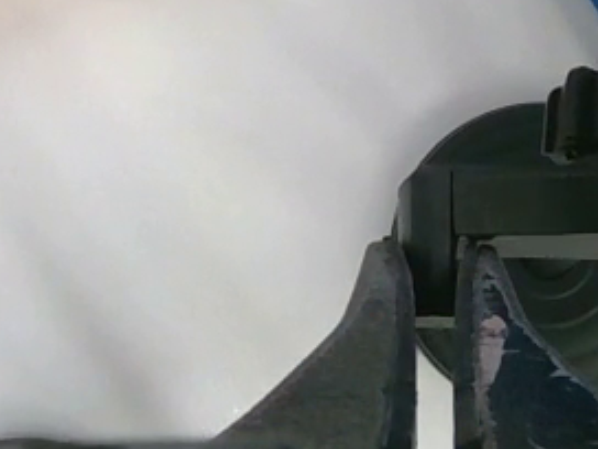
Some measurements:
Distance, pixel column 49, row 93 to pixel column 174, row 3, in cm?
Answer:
5.9 centimeters.
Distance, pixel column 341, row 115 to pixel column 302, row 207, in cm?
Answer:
3.8 centimeters.
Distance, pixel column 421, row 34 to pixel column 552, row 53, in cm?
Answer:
5.1 centimeters.
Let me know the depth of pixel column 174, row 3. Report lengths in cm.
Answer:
37.8 centimeters.
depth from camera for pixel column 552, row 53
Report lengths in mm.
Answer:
351 millimeters.
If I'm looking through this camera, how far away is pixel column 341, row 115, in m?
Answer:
0.362 meters.
